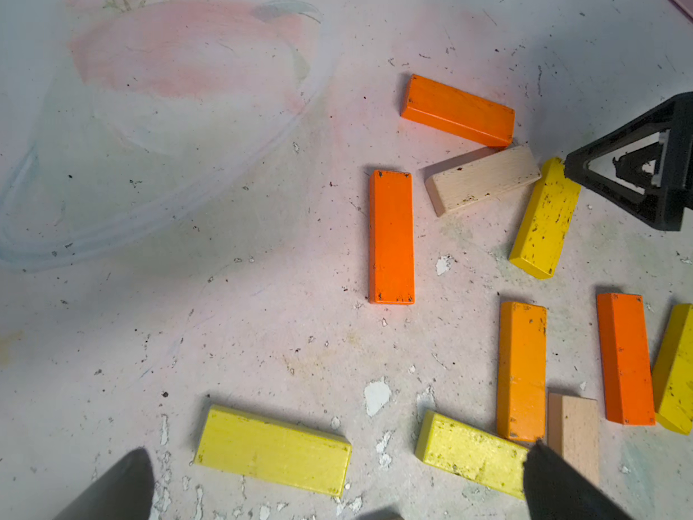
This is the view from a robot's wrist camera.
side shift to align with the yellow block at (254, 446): 2.0 in left
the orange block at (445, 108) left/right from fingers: 3.2 in right
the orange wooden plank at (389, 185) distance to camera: 10.6 in
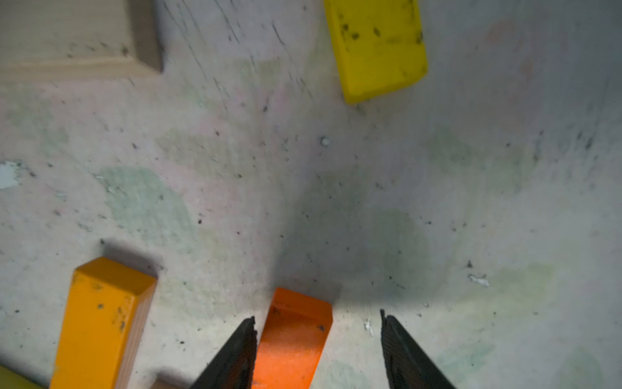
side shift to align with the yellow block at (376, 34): 0.8 in right
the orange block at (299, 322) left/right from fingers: 0.3 in left
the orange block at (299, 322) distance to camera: 3.7 in
